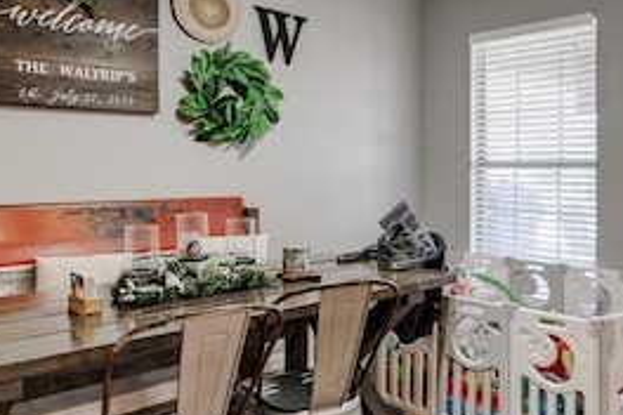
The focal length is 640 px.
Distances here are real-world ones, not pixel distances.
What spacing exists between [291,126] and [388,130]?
2.90 feet

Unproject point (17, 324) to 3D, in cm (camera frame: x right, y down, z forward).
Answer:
(-85, 33, 198)

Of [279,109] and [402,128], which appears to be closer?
[279,109]

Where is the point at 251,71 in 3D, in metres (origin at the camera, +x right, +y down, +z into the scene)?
(-0.33, -0.78, 3.60)

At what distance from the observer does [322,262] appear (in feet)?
10.1

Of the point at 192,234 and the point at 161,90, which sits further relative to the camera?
the point at 161,90

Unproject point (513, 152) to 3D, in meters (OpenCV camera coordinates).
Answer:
(1.38, -0.39, 4.19)

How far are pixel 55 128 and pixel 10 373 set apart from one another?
1.70m

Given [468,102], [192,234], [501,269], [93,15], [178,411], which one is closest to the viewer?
[178,411]

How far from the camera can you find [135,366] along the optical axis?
195 cm

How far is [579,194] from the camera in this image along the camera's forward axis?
12.6ft

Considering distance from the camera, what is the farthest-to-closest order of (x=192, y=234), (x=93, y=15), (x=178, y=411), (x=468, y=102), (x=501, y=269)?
(x=468, y=102)
(x=501, y=269)
(x=93, y=15)
(x=192, y=234)
(x=178, y=411)

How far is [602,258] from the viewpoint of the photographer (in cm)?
370

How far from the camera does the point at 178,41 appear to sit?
3369 mm

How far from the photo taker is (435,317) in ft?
9.67

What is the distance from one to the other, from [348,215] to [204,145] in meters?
1.15

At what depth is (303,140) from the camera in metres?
3.93

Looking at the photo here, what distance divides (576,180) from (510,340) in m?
1.56

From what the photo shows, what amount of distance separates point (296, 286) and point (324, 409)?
46cm

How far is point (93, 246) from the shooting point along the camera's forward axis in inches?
121

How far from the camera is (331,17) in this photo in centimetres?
403

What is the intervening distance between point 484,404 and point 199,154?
1.92 metres
